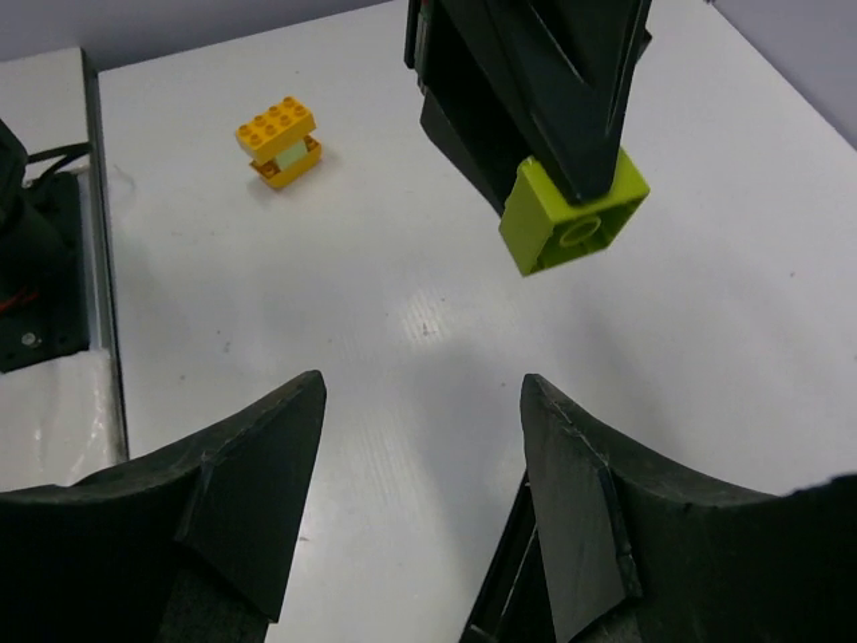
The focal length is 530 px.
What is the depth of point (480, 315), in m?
0.429
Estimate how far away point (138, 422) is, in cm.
39.7
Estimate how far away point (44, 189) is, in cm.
48.7
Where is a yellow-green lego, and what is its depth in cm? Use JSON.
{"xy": [545, 231], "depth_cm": 14.2}
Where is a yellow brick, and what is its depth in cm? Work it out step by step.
Position in the image: (275, 130)
Opposite edges: (246, 149), (308, 109)
Size in the image = sqrt((308 - 246)^2 + (149 - 109)^2) = 74 px
Actual size ≈ 6.5 cm
Distance from the camera = focal length * actual size / size in the image = 530 * 6.5 / 74 = 46.6 cm
